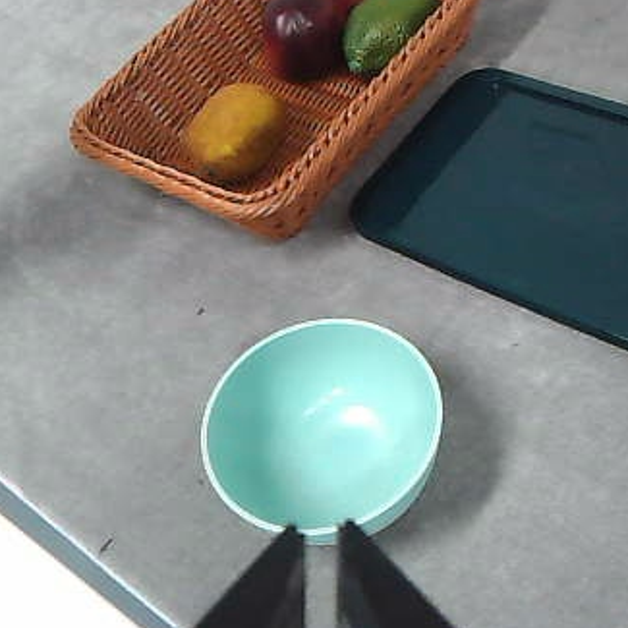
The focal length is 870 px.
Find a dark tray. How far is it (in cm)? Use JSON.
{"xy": [611, 221], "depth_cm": 51.0}
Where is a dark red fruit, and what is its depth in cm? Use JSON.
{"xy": [302, 28], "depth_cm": 59.3}
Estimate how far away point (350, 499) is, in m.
0.441
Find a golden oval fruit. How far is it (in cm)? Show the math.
Position in the image: (232, 130)
Edges: (203, 107), (268, 159)
Apparent size = √((268 - 203)² + (159 - 107)²) = 83 px
Actual size ≈ 5.4 cm
Distance = focal length × actual size / apparent size = 870 × 5.4 / 83 = 56.6 cm
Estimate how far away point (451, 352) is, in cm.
48.9
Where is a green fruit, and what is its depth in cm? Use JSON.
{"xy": [387, 22], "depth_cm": 57.7}
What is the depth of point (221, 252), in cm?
57.3
